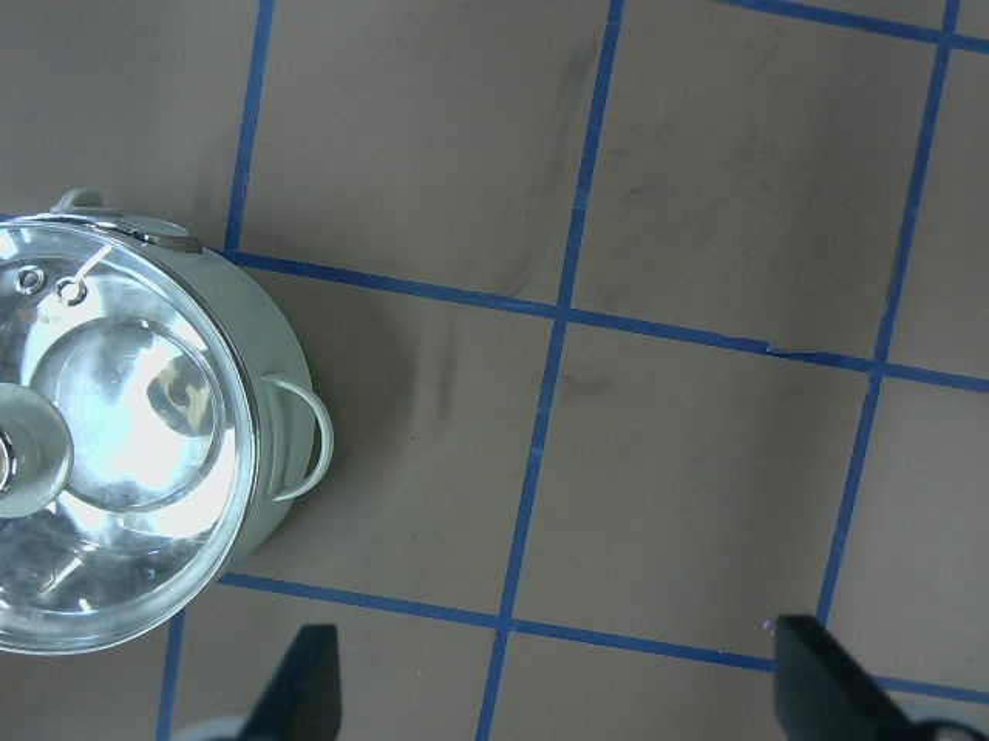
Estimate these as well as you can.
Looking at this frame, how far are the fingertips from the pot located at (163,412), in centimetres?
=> 40.6
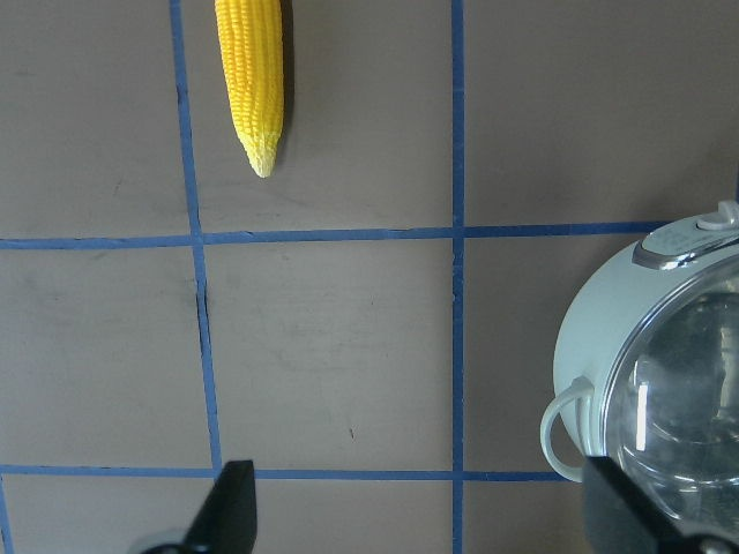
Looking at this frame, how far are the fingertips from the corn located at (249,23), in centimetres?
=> 37.8
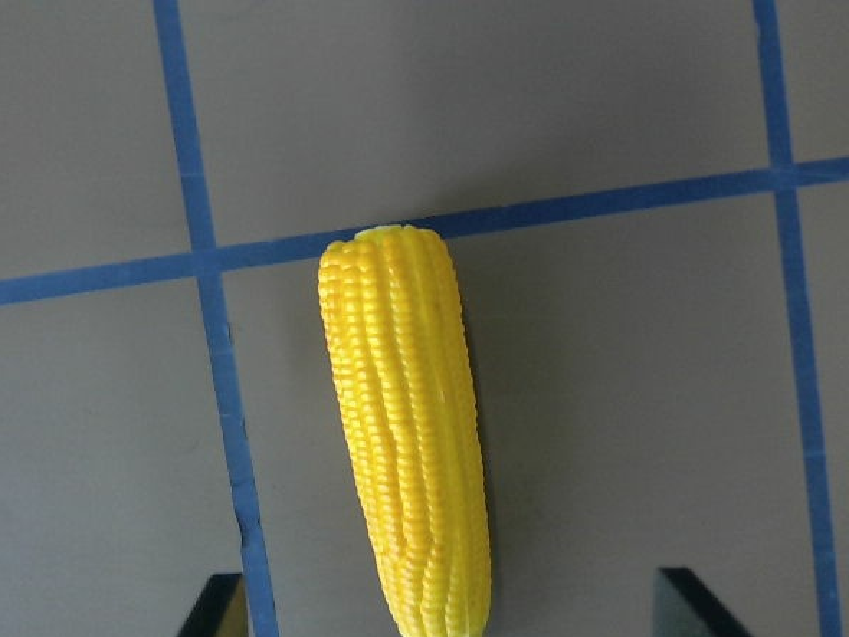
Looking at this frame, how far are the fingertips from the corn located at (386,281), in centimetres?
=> 10.5
